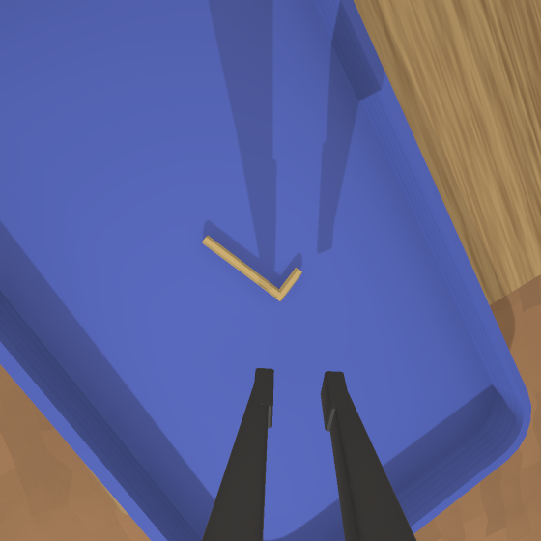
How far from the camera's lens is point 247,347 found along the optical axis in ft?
0.41

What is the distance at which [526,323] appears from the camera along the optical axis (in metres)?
0.16

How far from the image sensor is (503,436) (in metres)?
0.14

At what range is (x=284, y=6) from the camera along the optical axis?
0.11 meters

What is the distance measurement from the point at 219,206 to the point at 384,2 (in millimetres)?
123

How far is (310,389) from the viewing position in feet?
0.43

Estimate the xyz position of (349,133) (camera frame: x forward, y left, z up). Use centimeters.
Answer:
(12.4, -3.6, 6.3)

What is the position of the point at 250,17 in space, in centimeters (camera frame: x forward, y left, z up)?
(11.2, 0.8, 10.6)

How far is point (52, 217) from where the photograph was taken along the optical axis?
10.6 cm

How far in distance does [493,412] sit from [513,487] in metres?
0.06

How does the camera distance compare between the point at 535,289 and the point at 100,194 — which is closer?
the point at 100,194

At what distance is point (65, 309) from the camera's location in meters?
0.11

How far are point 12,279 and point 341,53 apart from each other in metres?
0.17

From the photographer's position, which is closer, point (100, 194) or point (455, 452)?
point (100, 194)

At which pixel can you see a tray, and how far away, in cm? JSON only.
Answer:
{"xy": [280, 191], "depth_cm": 12.1}

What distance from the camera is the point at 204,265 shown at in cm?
11.8

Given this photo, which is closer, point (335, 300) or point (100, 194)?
point (100, 194)

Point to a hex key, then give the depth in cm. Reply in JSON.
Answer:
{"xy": [252, 272], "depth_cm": 11.8}

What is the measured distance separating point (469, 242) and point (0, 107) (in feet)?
0.71
